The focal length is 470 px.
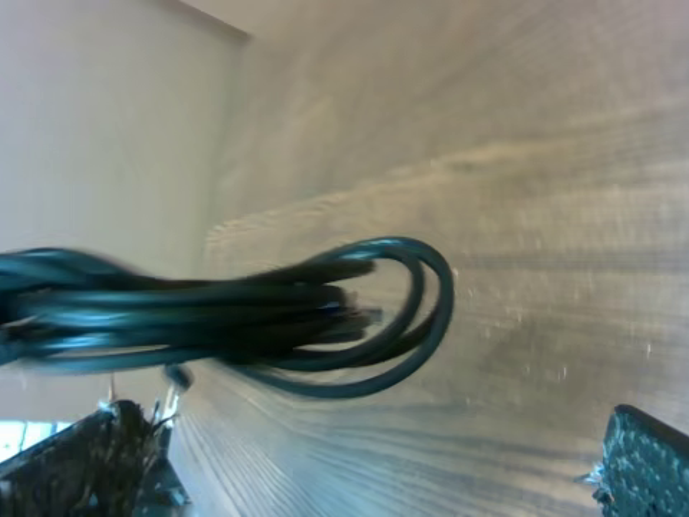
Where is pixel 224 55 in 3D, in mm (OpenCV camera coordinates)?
(-238, -407, 949)

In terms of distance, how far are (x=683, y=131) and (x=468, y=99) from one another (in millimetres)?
154

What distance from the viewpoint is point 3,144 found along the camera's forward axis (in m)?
0.783

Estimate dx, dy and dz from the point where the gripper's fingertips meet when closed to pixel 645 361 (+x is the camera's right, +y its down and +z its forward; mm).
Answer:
(123, 10, 96)

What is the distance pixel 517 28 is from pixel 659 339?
0.701 feet

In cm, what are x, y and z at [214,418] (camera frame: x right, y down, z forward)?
(-18.2, 22.7, 67.6)

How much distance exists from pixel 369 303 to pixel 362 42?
0.932 ft

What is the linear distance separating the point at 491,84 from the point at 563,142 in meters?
0.082

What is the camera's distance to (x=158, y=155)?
89.1 cm

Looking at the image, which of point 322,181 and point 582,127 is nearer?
point 582,127

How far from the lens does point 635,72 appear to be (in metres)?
0.217

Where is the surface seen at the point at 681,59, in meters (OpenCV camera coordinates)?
(0.154, -0.091, 0.199)

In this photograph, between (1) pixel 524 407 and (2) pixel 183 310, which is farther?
(1) pixel 524 407

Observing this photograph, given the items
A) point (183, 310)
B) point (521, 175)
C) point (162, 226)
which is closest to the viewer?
point (183, 310)

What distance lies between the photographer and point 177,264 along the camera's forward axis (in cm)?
89.8

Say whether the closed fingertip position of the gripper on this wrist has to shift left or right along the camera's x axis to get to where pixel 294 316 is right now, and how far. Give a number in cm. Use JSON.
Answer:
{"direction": "left", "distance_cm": 2.2}

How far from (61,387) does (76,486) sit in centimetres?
83.8

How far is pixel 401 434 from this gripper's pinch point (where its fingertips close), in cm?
24.4

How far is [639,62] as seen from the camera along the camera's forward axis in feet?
0.708

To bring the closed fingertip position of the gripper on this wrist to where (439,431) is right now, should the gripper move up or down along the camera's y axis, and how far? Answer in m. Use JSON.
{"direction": "down", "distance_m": 0.074}

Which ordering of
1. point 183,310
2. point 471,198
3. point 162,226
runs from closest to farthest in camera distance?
point 183,310
point 471,198
point 162,226

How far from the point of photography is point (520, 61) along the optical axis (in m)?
0.285

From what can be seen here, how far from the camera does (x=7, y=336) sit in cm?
12.6

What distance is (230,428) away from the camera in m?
0.611

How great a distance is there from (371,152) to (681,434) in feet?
1.233

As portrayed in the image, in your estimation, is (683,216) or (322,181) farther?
(322,181)

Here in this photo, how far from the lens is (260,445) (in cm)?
52.0
